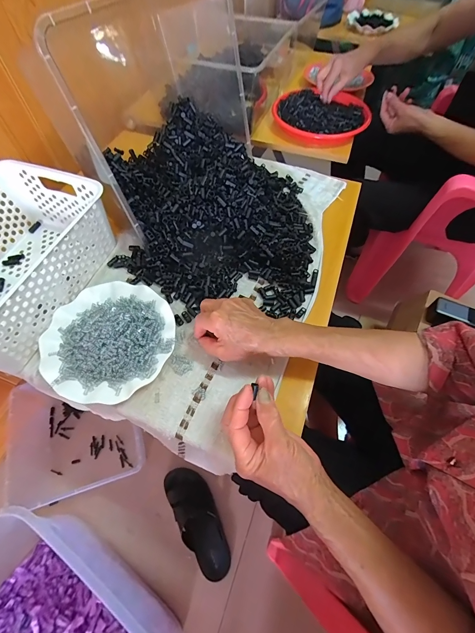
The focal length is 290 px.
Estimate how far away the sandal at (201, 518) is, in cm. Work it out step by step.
Endpoints: (178, 467), (220, 580)
True span ≈ 30.3 cm
Span in pixels = √((220 − 178)² + (580 − 467)²) = 121 px
Distance = focal length × true span ÷ span in pixels = 290 × 30.3 ÷ 121 = 72.6 cm
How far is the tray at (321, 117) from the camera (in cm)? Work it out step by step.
Endpoints: (272, 112), (370, 123)
True span ≈ 25.3 cm
Span in pixels = √((370 − 272)² + (123 − 112)²) = 99 px
Distance = focal length × true span ÷ span in pixels = 290 × 25.3 ÷ 99 = 74.1 cm
